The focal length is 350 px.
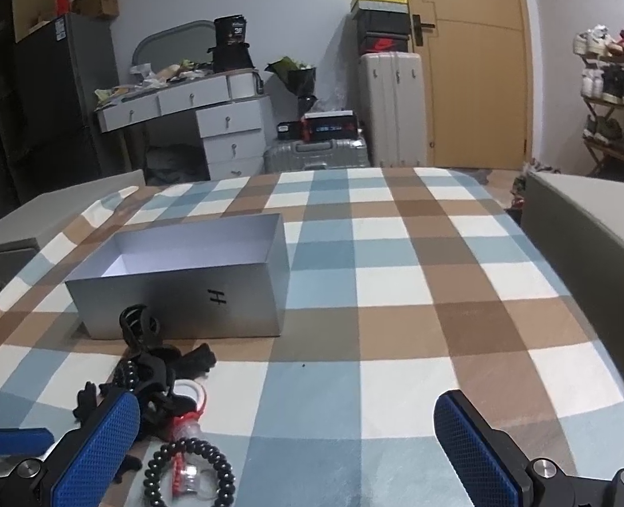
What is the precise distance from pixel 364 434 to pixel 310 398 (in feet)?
0.14

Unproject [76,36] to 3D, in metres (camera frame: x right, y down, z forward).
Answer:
(-1.347, -1.350, 1.452)

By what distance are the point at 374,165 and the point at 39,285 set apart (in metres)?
1.60

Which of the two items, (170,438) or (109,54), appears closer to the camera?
(170,438)

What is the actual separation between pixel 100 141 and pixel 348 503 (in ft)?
7.35

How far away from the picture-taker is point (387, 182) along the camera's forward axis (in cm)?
57.9

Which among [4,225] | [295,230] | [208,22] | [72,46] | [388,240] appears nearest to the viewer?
[388,240]

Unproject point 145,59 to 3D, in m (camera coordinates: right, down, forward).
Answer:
(-1.046, -1.304, 1.869)

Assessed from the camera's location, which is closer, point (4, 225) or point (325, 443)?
point (325, 443)

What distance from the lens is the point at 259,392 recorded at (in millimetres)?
214

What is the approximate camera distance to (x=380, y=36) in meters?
1.54

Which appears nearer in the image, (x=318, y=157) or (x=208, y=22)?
(x=318, y=157)

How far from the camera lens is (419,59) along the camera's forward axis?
147.4 cm

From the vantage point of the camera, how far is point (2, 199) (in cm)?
196.5

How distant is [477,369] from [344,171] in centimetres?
51.1

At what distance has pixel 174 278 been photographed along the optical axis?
0.24 m

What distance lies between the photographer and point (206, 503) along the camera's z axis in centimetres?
14.2

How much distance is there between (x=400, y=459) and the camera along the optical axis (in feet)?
0.53

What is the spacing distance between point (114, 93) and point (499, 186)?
2373 mm

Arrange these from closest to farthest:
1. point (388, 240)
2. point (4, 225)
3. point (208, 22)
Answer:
1. point (388, 240)
2. point (4, 225)
3. point (208, 22)

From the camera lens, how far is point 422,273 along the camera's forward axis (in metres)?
0.32

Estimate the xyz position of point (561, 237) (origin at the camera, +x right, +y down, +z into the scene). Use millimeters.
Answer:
(318, -29, 367)

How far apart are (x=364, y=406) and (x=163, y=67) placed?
7.722ft
